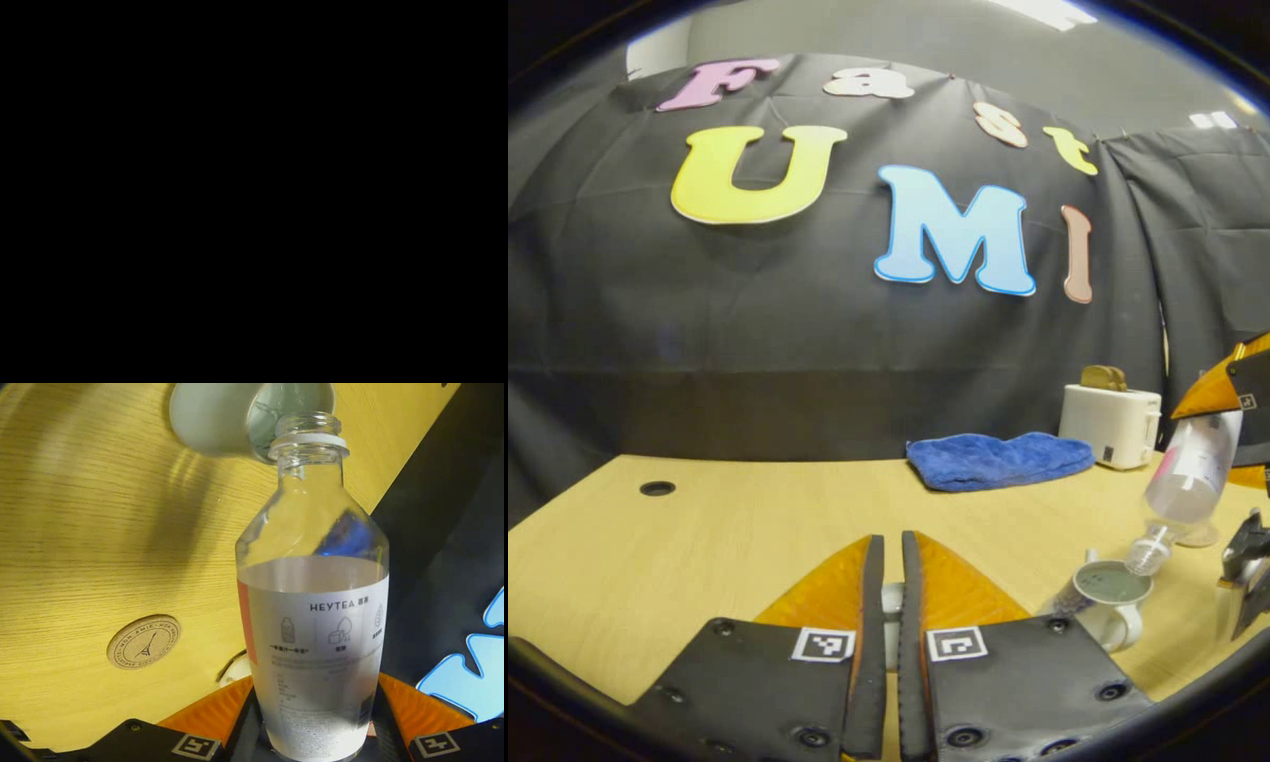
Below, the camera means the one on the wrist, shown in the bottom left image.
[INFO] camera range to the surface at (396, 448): 35.4 cm.
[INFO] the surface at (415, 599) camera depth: 42.7 cm.
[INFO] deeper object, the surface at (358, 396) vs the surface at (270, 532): The surface at (358, 396).
